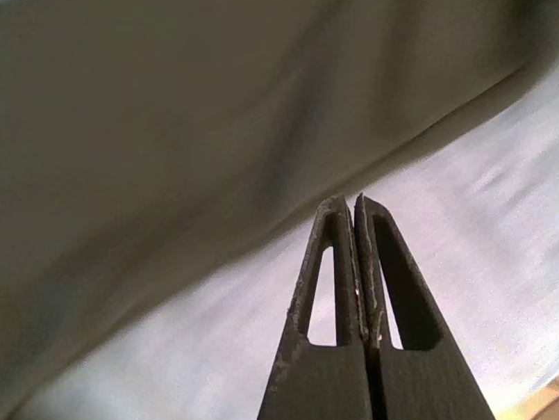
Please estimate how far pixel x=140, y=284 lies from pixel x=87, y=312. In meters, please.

0.036 m

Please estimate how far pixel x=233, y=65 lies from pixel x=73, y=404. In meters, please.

0.232 m

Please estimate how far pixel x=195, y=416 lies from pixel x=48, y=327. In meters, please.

0.108 m

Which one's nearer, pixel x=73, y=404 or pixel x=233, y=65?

pixel x=233, y=65

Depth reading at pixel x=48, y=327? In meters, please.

0.276 m

